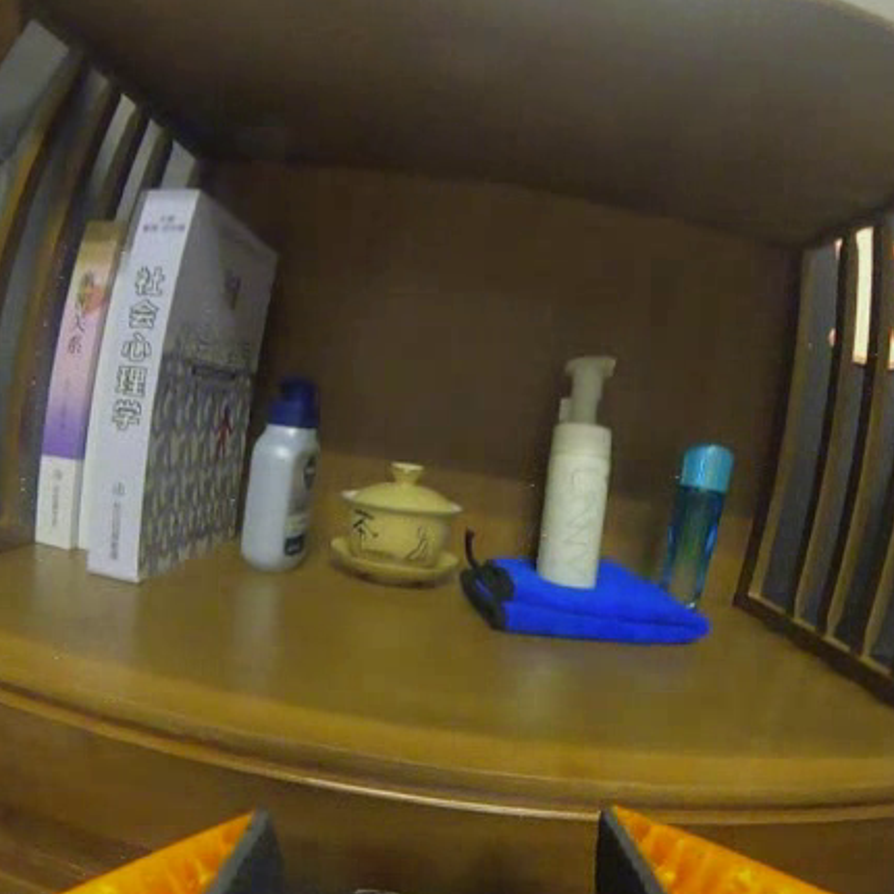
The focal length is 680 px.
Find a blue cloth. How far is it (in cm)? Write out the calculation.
Pixel: (616, 610)
Edges: (467, 591), (687, 607)
Size in pixels = √((687 − 467)² + (607 − 591)²) = 221 px
True size ≈ 14.1 cm
Distance = focal length × true size / size in pixels = 680 × 14.1 / 221 = 43.4 cm
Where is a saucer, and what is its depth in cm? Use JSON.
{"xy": [393, 574], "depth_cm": 45.0}
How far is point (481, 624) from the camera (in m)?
0.392
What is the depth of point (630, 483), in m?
0.555
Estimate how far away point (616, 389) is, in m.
0.538
